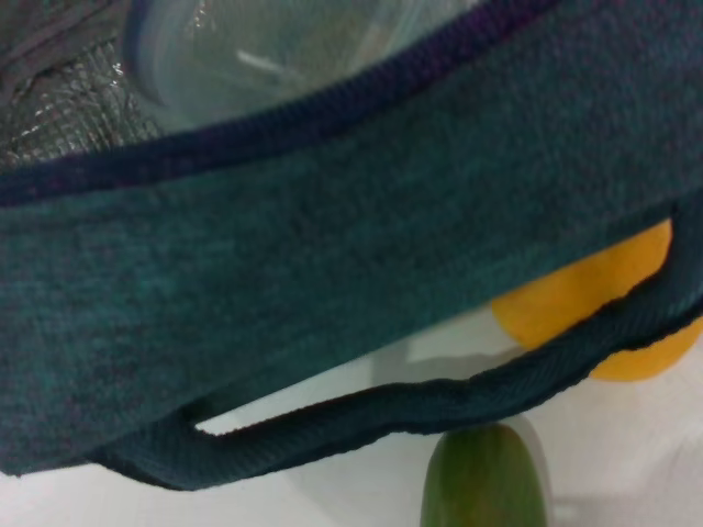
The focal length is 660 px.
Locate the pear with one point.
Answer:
[582, 302]

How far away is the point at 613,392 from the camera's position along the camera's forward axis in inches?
9.57

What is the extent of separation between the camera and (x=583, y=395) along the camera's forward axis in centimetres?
24.4
